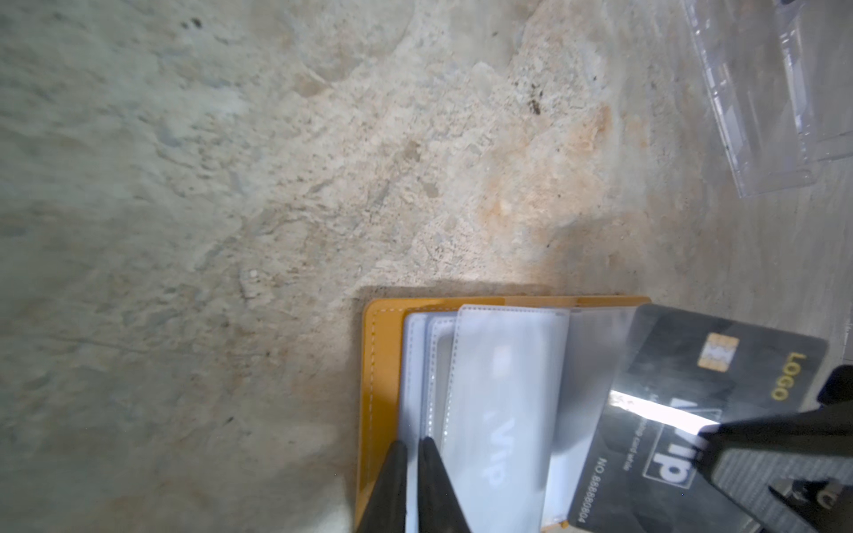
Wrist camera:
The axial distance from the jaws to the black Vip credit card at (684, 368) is 2 centimetres.
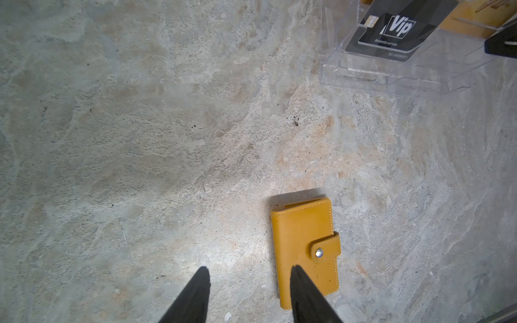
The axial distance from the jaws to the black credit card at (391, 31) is 16 centimetres.
